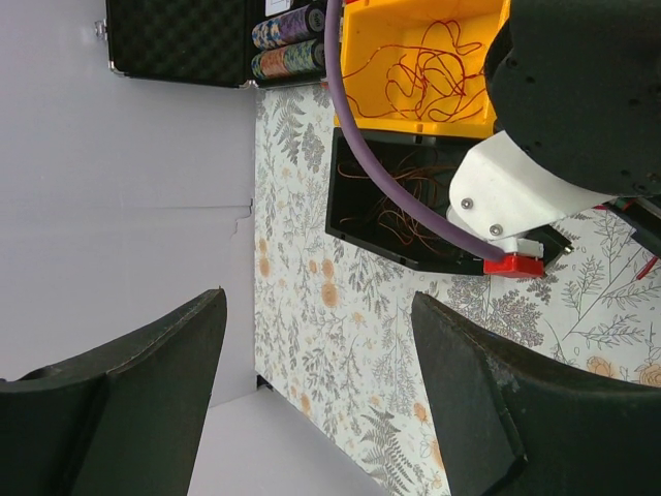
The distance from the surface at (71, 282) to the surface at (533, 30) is 70.8 centimeters.
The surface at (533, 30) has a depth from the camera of 10.0 centimeters.
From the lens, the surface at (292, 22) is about 54.2 centimeters away.
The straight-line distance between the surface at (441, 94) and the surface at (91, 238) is 55.8 centimeters.
